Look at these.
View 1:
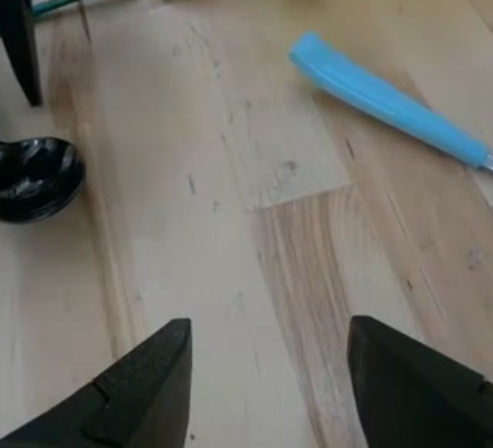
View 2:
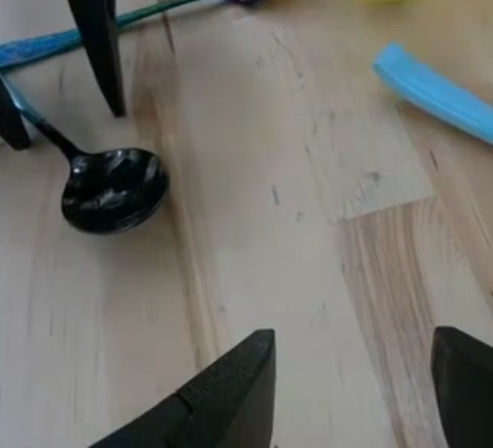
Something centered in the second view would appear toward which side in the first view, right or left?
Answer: left
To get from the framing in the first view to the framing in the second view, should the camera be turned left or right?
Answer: left
